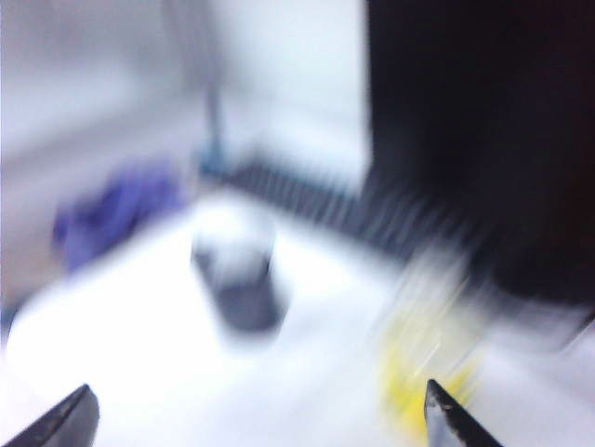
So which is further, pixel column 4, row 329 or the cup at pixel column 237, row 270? Pixel column 4, row 329.
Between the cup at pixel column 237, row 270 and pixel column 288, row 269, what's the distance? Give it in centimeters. Roughly 13.2 centimeters.
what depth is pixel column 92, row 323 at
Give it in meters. Roughly 0.472 meters.
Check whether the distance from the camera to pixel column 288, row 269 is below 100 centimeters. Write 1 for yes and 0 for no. 1
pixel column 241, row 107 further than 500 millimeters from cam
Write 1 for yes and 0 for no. 1
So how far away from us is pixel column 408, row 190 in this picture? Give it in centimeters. Roughly 44.9 centimeters.
